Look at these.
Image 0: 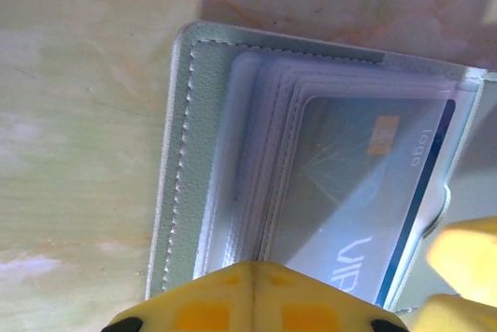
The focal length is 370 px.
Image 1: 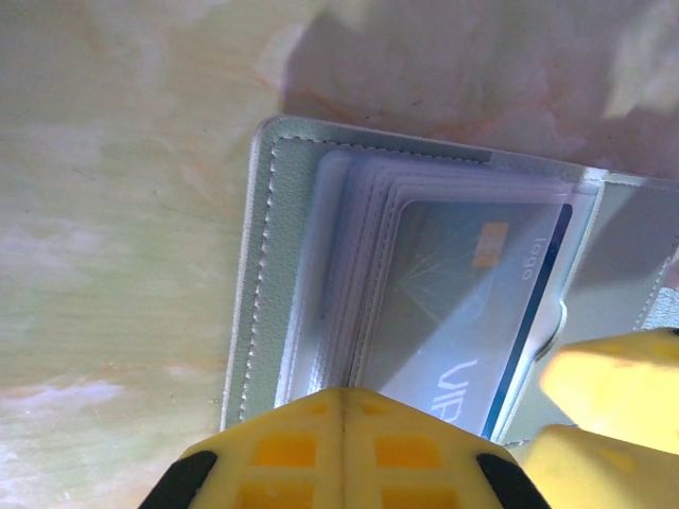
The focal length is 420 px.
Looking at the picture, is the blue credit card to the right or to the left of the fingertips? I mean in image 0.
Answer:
right
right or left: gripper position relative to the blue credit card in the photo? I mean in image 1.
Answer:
left
